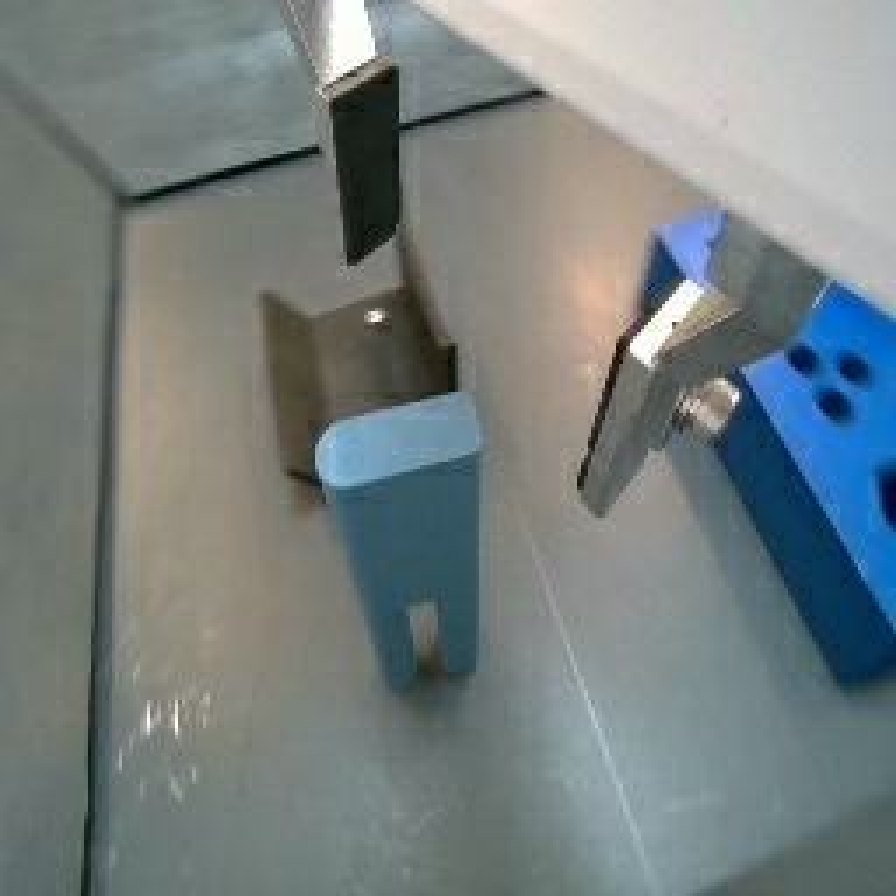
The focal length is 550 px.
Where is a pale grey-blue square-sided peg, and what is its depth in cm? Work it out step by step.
Pixel: (407, 526)
Endpoints: (349, 560), (478, 527)
Span in pixels = √((478 - 349)² + (560 - 527)²) = 133 px
Real span ≈ 4.7 cm
Depth = focal length · real span / span in pixels = 550 · 4.7 / 133 = 19.4 cm
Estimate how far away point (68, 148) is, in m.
0.477
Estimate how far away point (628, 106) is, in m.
0.073
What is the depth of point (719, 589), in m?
0.305
